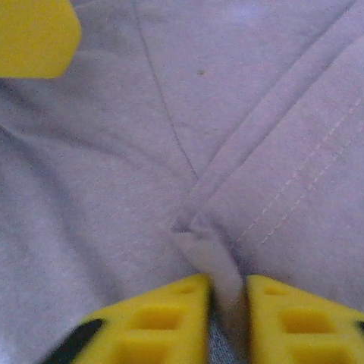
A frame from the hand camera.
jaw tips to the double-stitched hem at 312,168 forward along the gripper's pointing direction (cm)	2.6
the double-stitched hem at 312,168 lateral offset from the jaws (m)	right by 0.029
